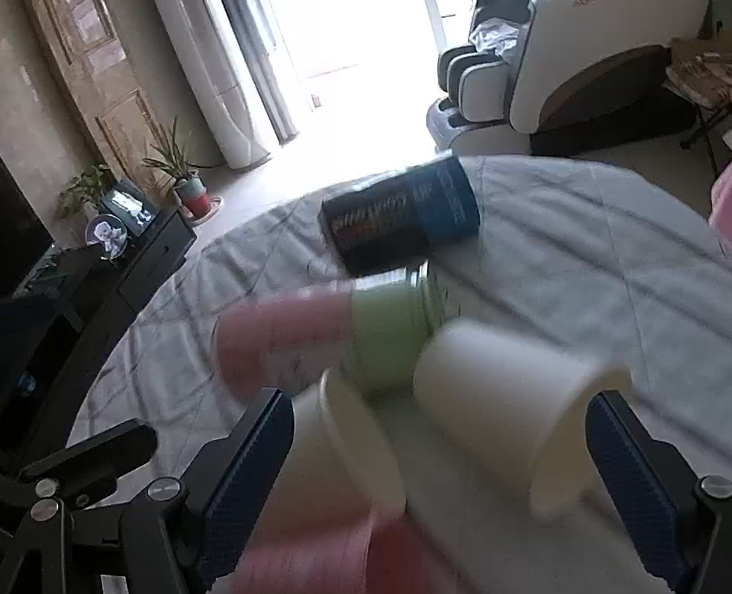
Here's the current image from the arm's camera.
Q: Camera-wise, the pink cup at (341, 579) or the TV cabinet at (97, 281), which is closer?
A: pink cup
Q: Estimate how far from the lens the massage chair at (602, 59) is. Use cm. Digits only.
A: 128
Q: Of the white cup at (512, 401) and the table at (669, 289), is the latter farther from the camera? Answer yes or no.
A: Yes.
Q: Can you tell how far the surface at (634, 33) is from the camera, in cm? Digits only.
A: 122
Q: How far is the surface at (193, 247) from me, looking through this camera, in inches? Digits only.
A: 81
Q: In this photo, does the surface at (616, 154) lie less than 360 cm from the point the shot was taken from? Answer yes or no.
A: Yes.
